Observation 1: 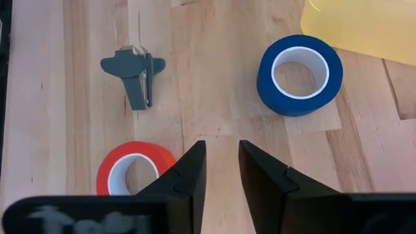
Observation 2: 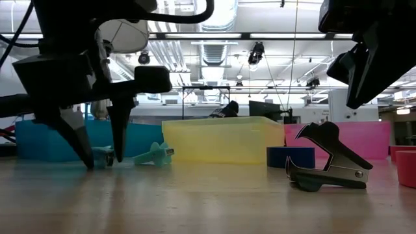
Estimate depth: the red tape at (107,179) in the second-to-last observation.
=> I'd say 6.5 inches.
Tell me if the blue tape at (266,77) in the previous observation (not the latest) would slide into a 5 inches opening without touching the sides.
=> Yes
